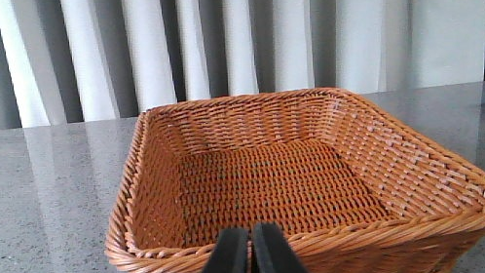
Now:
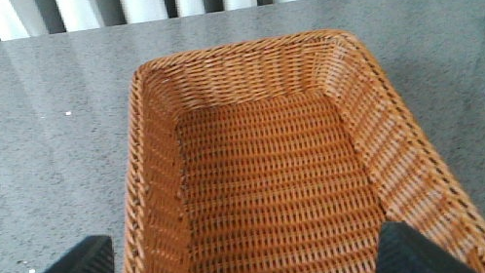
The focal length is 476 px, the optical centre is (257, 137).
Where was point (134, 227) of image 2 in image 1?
[129, 183]
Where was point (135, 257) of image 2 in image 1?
[127, 199]
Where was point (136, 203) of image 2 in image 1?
[133, 172]
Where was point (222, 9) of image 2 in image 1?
hidden
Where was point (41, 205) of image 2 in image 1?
[34, 220]
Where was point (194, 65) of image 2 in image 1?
[199, 112]
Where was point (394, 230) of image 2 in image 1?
on the gripper
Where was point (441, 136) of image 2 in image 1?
hidden
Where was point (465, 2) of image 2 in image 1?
[450, 98]
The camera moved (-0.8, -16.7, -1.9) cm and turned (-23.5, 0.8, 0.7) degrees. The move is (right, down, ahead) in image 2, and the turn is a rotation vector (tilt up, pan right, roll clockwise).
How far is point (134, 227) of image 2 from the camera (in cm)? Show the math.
Same point in image 1: (129, 183)
Lens distortion: small
Without the rotation = (129, 183) rotated by (23.5, -0.8, -0.7) degrees = (115, -16)
Disparity in y = -16 - 227 = -243 px
Pixels from centre = -16 - 137 = -153 px
Depth = (focal length × move down - pixels from centre × move ahead) / disparity = (476 × (-16.7) - (-153) × (-1.9)) / (-243) = (-7949.2 - 290.7) / (-243) = -8239.9 / (-243) = 33.9 cm
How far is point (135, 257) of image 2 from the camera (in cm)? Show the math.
Same point in image 1: (127, 199)
Lens distortion: small
Without the rotation = (127, 199) rotated by (23.5, -0.8, -0.7) degrees = (115, 1)
Disparity in y = 1 - 257 = -256 px
Pixels from centre = 1 - 137 = -136 px
Depth = (focal length × move down - pixels from centre × move ahead) / disparity = (476 × (-16.7) - (-136) × (-1.9)) / (-256) = (-7949.2 - 258.4) / (-256) = -8207.6 / (-256) = 32.1 cm
